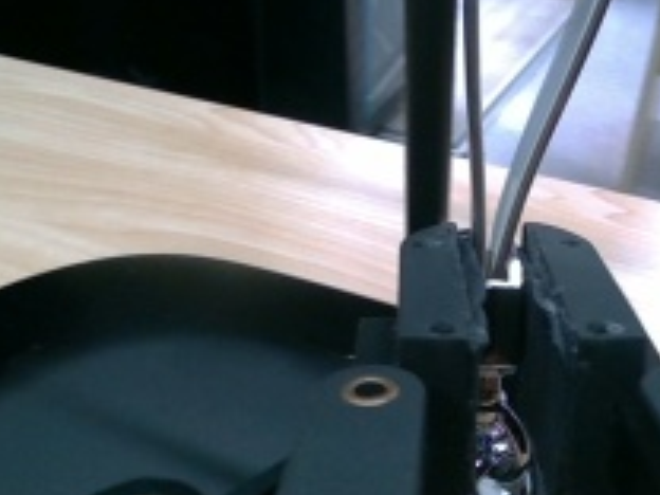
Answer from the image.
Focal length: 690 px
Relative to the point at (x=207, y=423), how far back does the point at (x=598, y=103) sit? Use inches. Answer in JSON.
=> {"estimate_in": 67.2}
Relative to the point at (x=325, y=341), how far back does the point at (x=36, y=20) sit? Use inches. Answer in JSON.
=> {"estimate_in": 45.0}
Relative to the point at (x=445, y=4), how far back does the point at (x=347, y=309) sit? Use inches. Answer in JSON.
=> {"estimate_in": 3.7}
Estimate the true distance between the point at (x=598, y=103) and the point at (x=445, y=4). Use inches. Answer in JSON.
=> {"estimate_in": 78.4}
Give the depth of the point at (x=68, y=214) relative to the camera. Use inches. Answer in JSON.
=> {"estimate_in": 13.9}
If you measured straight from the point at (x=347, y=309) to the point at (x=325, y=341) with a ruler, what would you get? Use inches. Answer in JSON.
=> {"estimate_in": 0.7}
